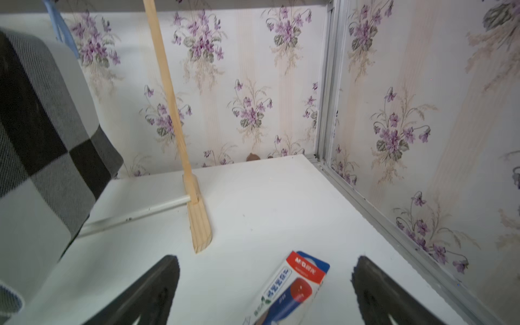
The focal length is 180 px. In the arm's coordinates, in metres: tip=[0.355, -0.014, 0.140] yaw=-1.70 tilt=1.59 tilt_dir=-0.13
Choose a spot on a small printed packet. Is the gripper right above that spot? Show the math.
Small printed packet: pixel (292, 286)
Going straight down, the gripper lands: below the image
Error right in the image ≈ 0.028 m
Error up in the image ≈ 0.067 m
Image right, in the arm's axes = (cos(yaw), sin(yaw)) = (cos(-1.70), sin(-1.70)) = (-0.129, -0.992)
Image up, in the arm's axes = (-sin(yaw), cos(yaw)) = (0.992, -0.129)
Move = error right * image right + error up * image up = 0.028 * (-0.129, -0.992) + 0.067 * (0.992, -0.129) = (0.063, -0.036) m
Target = tip + move = (0.355, -0.014) + (0.063, -0.036) = (0.418, -0.050) m
Length of the move = sqrt(0.063^2 + (-0.036)^2) = 0.073 m
Lined up (within 0.02 m)? 0.073 >= 0.02, so no
